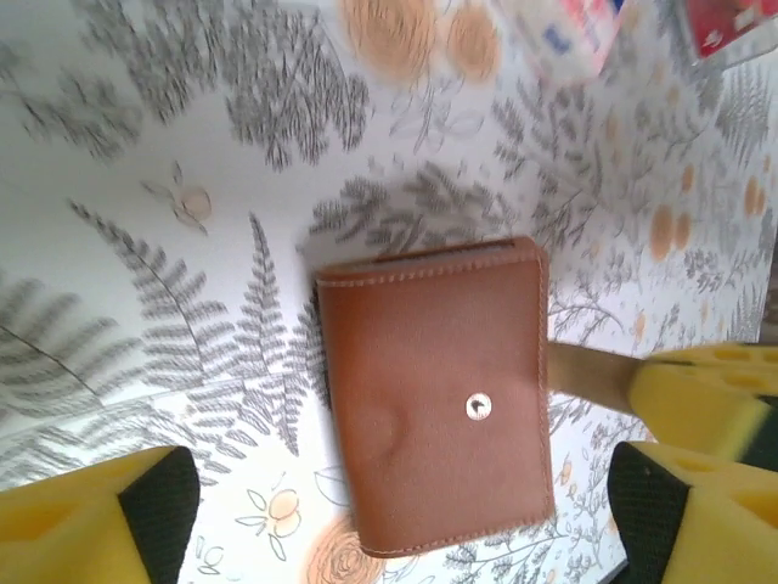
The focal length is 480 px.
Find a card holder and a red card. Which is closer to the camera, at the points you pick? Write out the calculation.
Card holder: pixel (435, 333), depth ≈ 14.7 cm
Red card: pixel (720, 23), depth ≈ 29.4 cm
Depths: 14.7 < 29.4
Closer to the camera: card holder
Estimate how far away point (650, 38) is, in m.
0.280
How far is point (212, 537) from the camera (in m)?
0.141
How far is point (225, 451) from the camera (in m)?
0.140
